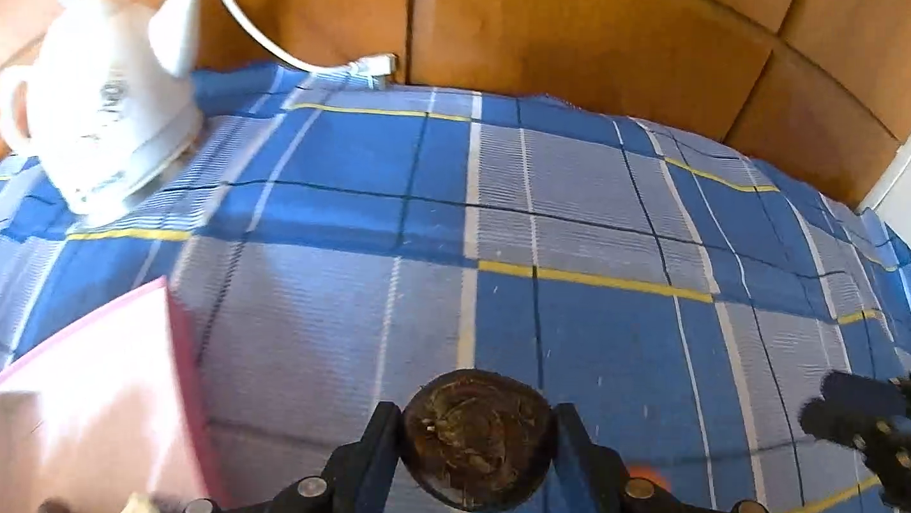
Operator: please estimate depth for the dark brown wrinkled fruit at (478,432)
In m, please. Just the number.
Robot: 0.101
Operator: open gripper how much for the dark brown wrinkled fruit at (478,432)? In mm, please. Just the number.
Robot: 42
